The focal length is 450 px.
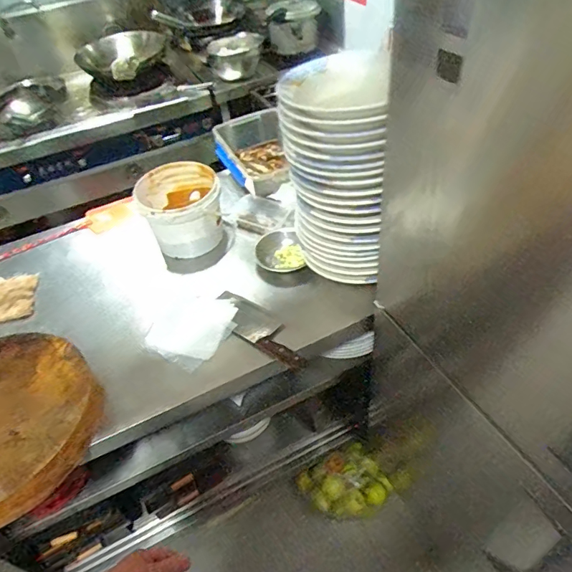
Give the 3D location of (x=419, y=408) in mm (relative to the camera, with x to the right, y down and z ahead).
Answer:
(425, 388, 1434)

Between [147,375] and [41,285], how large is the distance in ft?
1.510

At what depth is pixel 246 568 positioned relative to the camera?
53.97 inches

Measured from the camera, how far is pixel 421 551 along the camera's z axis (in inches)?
53.82

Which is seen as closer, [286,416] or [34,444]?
[34,444]

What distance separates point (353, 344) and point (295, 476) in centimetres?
53.0

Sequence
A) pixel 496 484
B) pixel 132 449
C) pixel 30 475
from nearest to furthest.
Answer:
1. pixel 30 475
2. pixel 132 449
3. pixel 496 484

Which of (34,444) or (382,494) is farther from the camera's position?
(382,494)

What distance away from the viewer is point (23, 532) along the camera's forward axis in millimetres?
1064

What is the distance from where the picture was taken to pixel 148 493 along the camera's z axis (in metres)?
1.208

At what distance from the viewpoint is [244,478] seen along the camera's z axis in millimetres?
1381

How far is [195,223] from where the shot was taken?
3.781ft

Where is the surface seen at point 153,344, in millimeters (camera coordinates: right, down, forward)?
(-309, 137, 1056)

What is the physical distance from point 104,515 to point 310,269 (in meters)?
0.831

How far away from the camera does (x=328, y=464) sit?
143.9cm

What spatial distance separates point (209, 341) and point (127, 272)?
35.6cm

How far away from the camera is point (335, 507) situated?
1431 mm

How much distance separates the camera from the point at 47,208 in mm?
2003

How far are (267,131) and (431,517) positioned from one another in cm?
138.0

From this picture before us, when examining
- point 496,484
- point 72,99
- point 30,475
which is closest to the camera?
point 30,475

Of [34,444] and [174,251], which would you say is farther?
[174,251]

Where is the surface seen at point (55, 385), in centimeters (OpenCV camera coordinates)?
(-46.0, 19.8, 90.0)

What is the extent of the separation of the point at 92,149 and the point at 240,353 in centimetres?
146.9
